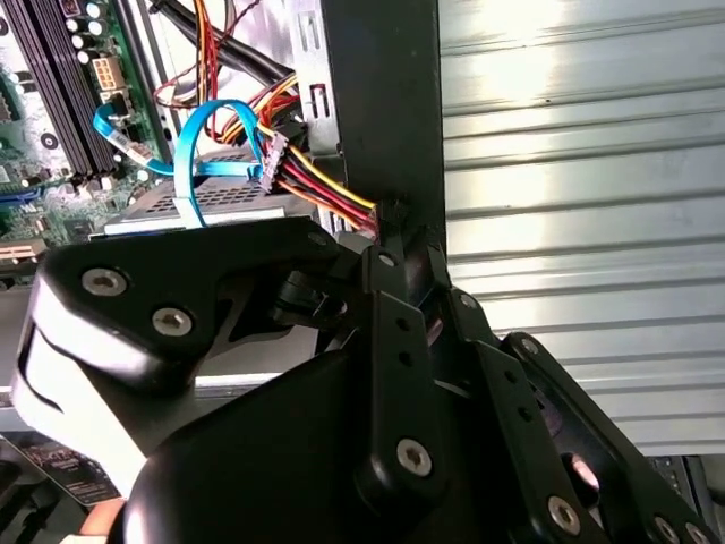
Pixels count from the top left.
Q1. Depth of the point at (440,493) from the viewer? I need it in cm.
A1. 6.4cm.

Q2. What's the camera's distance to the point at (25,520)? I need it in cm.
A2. 175.7cm.

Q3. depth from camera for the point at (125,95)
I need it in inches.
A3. 12.0in.

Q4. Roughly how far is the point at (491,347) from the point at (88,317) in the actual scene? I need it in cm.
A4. 7.9cm.

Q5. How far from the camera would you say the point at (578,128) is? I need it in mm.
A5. 320mm.

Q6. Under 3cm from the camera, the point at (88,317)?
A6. No.

